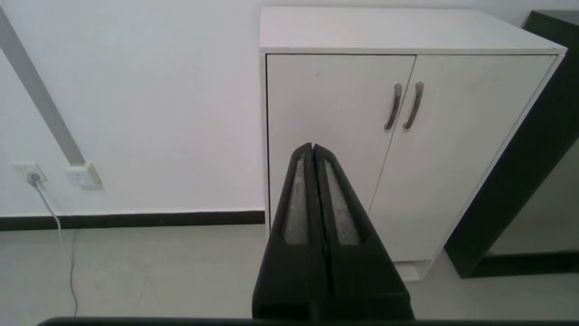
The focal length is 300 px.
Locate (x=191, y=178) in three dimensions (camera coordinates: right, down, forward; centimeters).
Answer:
(-29.7, 3.4, 90.9)

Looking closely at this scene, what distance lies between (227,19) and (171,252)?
2.390 feet

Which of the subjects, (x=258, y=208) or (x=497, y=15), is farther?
(x=258, y=208)

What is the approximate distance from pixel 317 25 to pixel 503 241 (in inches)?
30.68

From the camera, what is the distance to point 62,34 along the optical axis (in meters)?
0.628

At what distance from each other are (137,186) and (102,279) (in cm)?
30.3

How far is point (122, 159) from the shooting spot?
0.846 meters

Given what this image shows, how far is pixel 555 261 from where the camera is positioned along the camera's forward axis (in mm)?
958

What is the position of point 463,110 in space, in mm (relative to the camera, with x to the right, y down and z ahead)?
(310, -100, 515)

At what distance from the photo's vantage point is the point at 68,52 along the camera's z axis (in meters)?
0.649

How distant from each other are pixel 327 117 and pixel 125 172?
0.676 m

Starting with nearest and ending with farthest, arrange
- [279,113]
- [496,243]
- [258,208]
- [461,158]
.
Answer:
[279,113] < [461,158] < [496,243] < [258,208]

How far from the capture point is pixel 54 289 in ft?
2.897

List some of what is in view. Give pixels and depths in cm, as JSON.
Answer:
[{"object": "cabinet", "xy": [408, 118], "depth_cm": 51.7}]

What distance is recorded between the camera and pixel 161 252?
3.167 ft

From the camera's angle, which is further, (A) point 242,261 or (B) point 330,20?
(A) point 242,261

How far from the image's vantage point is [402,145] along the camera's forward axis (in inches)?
21.93

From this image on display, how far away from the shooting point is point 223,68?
0.693 metres
